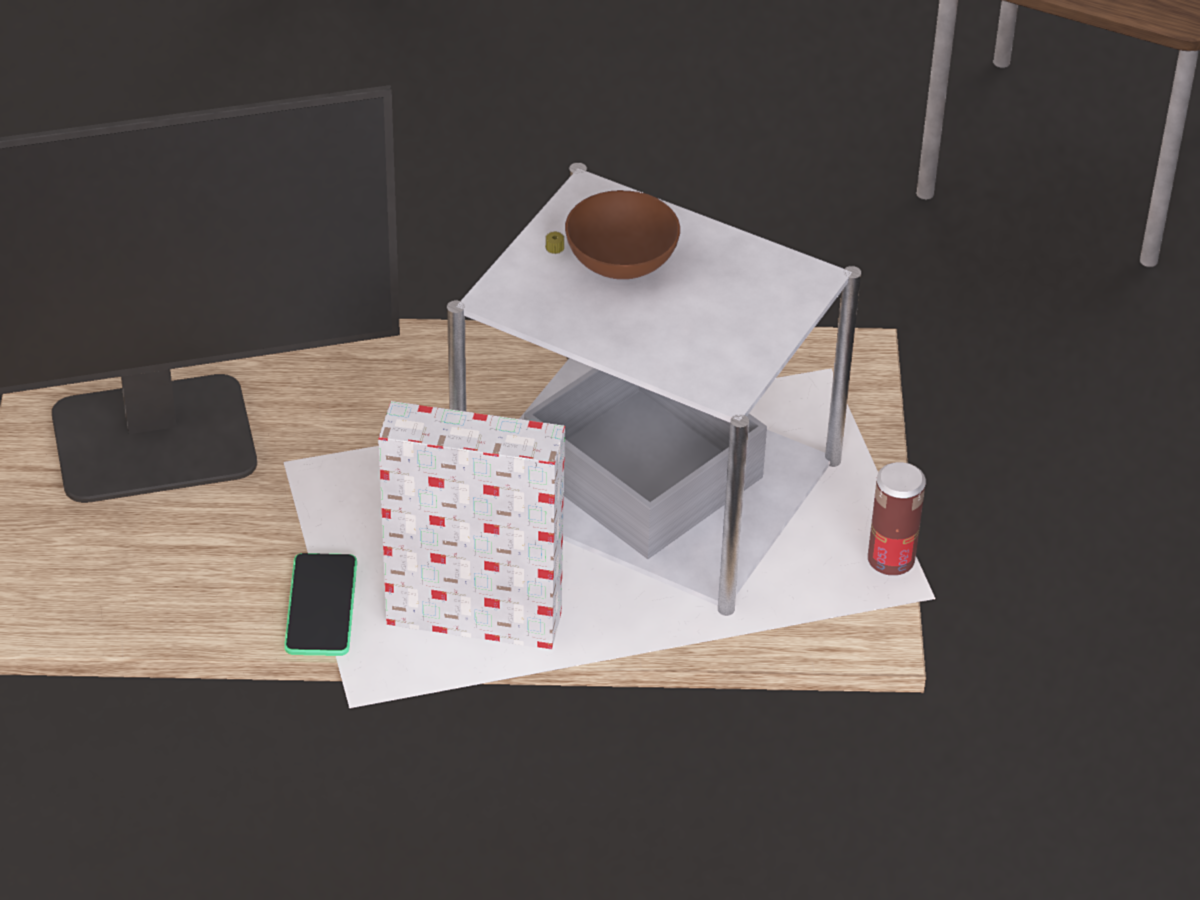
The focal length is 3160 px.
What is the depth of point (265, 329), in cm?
354.2
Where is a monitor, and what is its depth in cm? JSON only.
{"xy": [189, 273], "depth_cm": 345.7}
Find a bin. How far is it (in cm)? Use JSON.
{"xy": [643, 458], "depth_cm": 360.7}
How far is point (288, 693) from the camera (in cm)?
437.8
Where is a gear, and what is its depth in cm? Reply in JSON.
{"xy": [554, 242], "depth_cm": 342.0}
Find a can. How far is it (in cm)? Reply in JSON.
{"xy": [896, 519], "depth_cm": 343.1}
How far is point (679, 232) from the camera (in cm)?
339.0
